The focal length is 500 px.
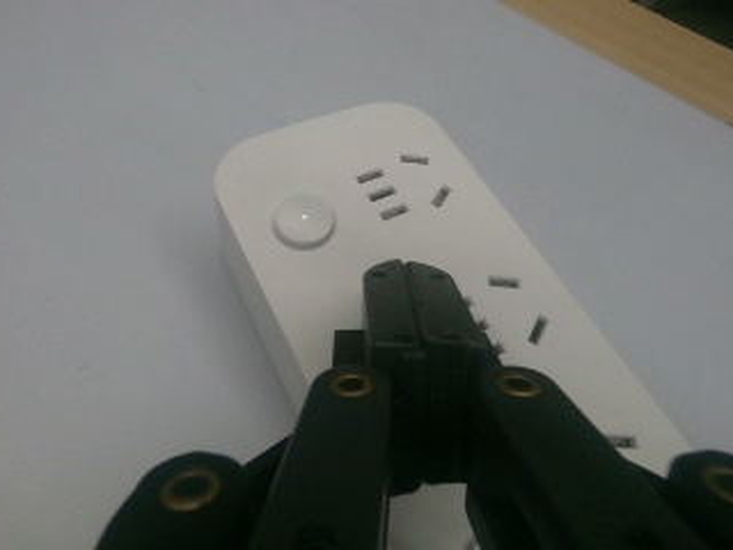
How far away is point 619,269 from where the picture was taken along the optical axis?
17.3cm

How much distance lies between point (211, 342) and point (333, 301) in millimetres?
45

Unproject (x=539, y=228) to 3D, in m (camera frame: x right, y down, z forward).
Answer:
(0.061, -0.017, 0.177)

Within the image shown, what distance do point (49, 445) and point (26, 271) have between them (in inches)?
2.05

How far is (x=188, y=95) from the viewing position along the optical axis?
0.605 feet

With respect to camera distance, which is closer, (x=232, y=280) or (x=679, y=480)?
(x=679, y=480)

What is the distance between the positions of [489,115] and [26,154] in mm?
169

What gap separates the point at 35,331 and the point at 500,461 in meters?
0.127

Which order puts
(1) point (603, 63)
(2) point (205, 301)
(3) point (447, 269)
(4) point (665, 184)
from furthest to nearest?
(1) point (603, 63) → (4) point (665, 184) → (2) point (205, 301) → (3) point (447, 269)

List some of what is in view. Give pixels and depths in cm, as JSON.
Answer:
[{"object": "white power strip", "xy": [413, 241], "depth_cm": 12.5}, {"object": "round button", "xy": [305, 218], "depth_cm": 12.2}]

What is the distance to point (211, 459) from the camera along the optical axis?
0.060 meters

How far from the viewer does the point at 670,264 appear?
17.7 centimetres

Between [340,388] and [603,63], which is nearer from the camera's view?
[340,388]

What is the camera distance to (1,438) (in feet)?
0.385

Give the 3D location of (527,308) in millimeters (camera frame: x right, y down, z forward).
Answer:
(39, 8, 121)

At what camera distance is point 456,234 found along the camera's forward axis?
0.419ft

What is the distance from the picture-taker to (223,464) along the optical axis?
2.36 inches

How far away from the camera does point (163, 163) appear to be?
167mm
